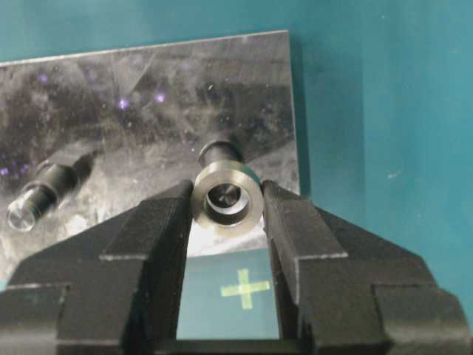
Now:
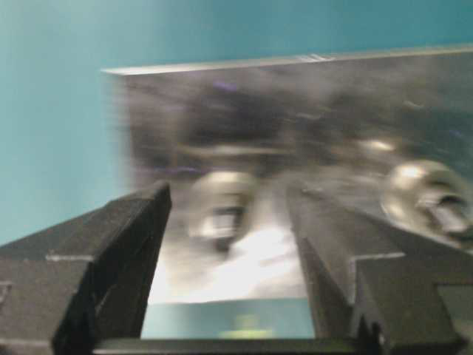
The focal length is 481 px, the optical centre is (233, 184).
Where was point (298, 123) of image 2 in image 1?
[114, 108]
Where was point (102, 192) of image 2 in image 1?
out of view
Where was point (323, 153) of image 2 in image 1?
[140, 133]
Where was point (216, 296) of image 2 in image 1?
hidden
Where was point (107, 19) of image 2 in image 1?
out of view
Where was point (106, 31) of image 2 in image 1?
out of view
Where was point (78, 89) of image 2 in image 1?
out of view
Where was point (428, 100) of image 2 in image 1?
[223, 81]
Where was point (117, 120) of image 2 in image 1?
out of view
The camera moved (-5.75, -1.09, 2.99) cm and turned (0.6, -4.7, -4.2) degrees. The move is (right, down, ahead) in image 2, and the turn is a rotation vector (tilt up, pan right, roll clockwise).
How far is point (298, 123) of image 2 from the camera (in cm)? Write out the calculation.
Same point in image 1: (114, 108)
Lens distortion: small
Without the rotation = (114, 108) rotated by (-0.6, 4.7, 4.2) degrees = (161, 107)
Disparity in x = 161 - 298 = -137 px
Pixels from centre = 161 - 233 = -72 px
Depth = (focal length * move right - pixels from centre * move ahead) / disparity = (481 * (-5.75) - (-72) * 2.99) / (-137) = (-2765.75 - (-215.28)) / (-137) = -2550.47 / (-137) = 18.6 cm
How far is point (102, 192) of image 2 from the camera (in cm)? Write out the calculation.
Same point in image 1: out of view, so can't triangulate
Estimated depth: about 22.3 cm
